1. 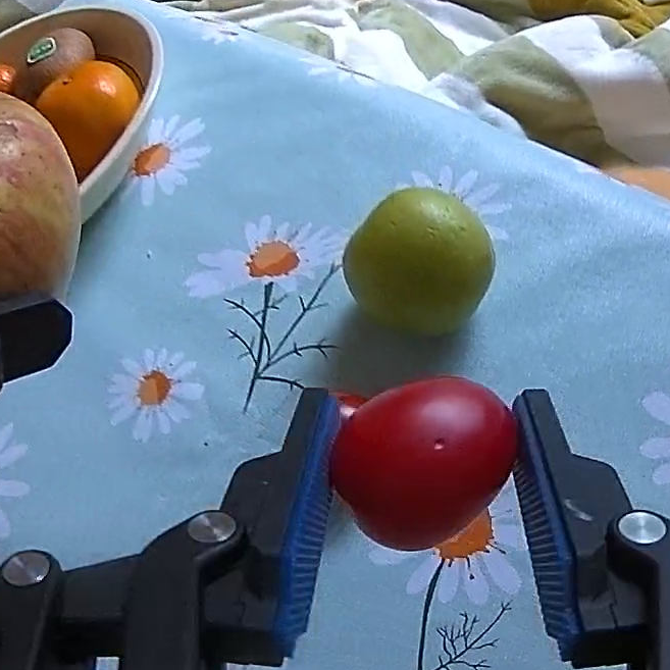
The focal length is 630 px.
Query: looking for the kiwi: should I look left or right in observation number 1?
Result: left
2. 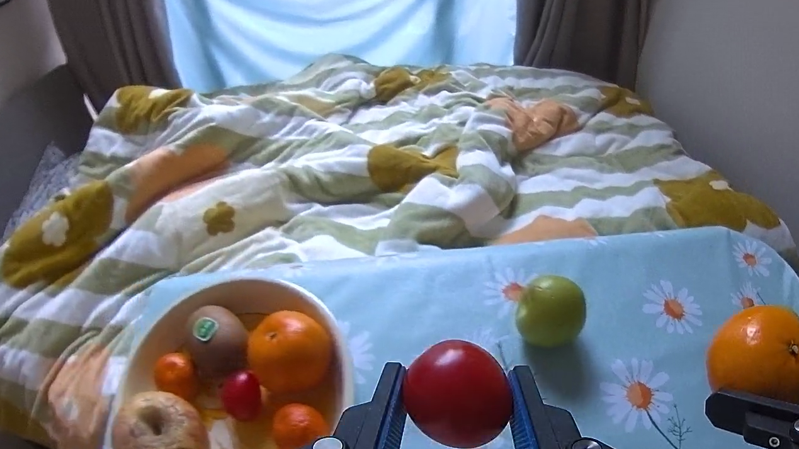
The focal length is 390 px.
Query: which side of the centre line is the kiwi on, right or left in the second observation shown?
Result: left
